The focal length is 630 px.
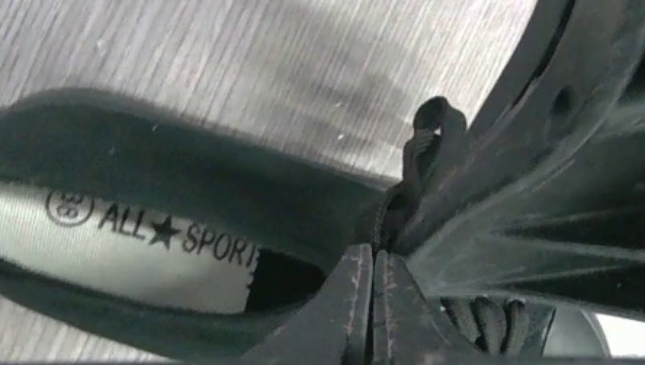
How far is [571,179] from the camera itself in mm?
113

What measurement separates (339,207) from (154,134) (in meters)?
0.056

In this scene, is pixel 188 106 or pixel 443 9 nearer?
pixel 188 106

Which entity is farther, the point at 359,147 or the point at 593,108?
the point at 359,147

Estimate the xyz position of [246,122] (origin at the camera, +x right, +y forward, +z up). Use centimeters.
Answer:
(-2.6, 22.4, 2.1)

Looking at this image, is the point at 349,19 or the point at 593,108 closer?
the point at 593,108

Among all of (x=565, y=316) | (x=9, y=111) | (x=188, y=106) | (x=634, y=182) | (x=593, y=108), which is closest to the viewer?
(x=593, y=108)

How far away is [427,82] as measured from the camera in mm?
243

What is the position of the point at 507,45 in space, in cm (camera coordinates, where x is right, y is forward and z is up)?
(7.6, 25.2, 5.6)

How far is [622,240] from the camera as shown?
0.118m

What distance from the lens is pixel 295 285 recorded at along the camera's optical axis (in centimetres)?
18.7

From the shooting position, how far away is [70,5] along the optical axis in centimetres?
20.1

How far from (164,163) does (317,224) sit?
0.045 meters

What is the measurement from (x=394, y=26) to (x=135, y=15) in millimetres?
91

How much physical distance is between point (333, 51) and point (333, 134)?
1.19 inches

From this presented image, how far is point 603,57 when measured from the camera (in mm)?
79

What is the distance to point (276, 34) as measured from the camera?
22.2cm

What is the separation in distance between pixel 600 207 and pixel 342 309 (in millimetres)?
56

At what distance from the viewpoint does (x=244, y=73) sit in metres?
0.221

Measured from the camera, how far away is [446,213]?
0.433 ft

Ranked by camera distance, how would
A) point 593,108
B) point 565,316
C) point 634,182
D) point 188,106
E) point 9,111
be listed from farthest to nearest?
point 565,316, point 188,106, point 9,111, point 634,182, point 593,108

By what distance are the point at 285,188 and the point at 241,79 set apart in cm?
5.5

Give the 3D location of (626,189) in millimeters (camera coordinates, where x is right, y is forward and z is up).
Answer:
(57, 113, -1)
